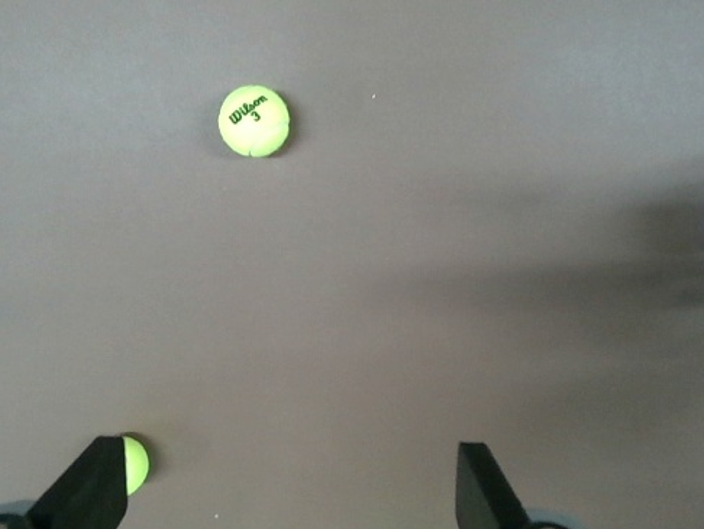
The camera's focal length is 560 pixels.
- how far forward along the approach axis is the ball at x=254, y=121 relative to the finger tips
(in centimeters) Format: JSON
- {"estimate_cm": 37.6}
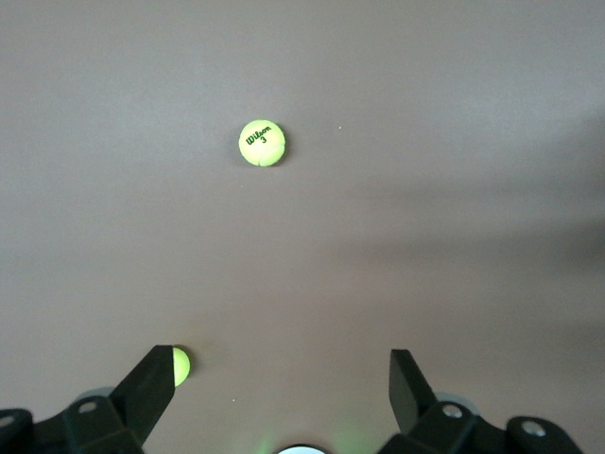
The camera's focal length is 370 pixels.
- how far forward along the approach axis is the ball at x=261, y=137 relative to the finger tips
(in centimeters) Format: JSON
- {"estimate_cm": 37.7}
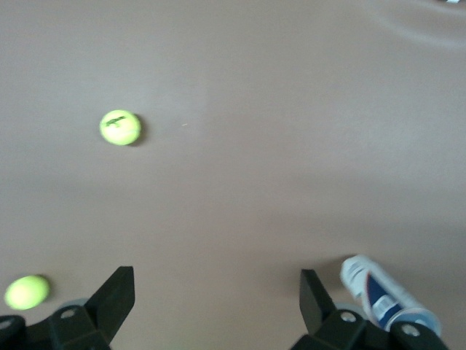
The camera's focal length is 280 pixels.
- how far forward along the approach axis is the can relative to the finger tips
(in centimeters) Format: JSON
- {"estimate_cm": 26.8}
